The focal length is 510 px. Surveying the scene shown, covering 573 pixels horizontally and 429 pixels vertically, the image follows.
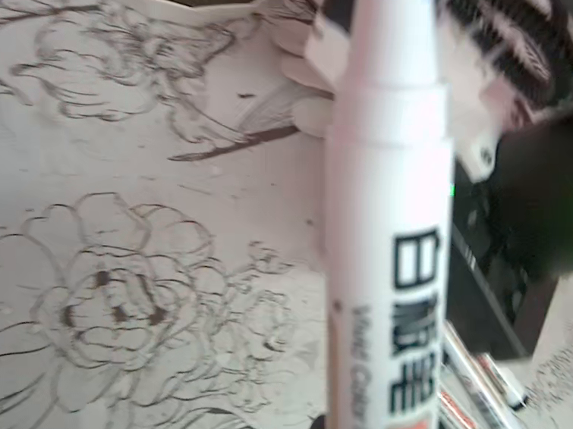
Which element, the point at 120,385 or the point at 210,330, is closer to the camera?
the point at 120,385

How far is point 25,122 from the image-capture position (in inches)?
10.39

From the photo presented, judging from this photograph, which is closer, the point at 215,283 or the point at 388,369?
the point at 388,369

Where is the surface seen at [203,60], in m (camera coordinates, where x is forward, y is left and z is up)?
(0.312, 0.047, 0.087)

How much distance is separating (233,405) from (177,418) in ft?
0.08

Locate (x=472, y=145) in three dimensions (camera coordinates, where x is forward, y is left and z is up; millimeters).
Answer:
(173, -67, 23)

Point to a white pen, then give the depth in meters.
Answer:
(386, 225), 0.051 meters

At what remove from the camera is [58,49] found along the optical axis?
28.2 centimetres

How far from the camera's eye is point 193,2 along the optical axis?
0.32 m

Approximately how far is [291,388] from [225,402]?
1.27 inches

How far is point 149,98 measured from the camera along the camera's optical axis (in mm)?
290

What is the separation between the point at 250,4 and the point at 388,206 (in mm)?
295

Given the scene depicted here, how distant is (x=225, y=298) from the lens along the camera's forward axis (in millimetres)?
269

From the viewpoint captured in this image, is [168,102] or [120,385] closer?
[120,385]

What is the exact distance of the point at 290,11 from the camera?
353 mm

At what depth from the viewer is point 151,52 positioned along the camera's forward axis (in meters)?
0.30

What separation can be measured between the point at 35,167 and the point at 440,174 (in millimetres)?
244

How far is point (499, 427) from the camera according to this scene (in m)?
0.29
